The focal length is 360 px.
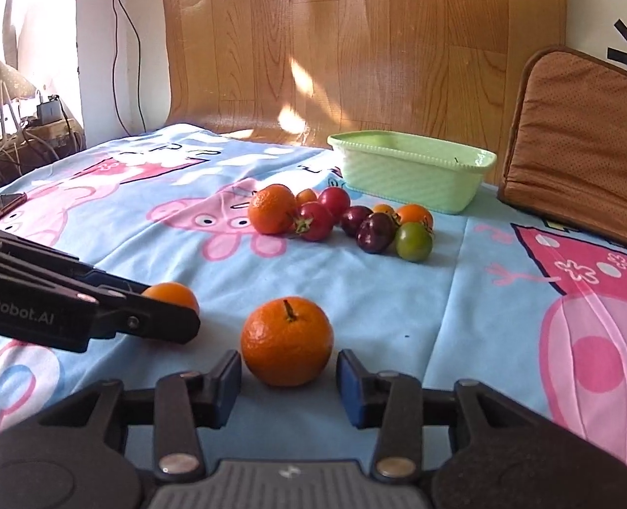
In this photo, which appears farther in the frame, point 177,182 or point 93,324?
point 177,182

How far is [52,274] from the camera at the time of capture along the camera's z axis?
113 millimetres

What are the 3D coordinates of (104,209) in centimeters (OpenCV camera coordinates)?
(-21.2, -4.8, 33.1)

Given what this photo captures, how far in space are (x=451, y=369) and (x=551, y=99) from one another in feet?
1.510

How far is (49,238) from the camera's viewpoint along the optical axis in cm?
27.9

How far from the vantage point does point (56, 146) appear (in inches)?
25.72

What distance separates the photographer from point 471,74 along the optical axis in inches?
18.40

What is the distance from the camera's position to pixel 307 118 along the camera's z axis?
0.628m

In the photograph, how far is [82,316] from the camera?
3.89 inches

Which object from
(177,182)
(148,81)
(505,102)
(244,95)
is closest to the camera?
(177,182)

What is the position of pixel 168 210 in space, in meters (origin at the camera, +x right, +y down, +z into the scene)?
(-0.136, -0.043, 0.329)

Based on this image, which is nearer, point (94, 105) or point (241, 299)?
point (241, 299)

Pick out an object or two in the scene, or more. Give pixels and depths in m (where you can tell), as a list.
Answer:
- tomato [170,294]
- mandarin [287,341]: 0.134 m
- dark phone [7,205]: 0.357 m

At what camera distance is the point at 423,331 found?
0.189 meters

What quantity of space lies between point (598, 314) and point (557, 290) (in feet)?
0.122

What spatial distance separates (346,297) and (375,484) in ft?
0.540

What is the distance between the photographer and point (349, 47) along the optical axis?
0.526 m

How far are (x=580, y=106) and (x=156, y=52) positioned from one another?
2.750 ft
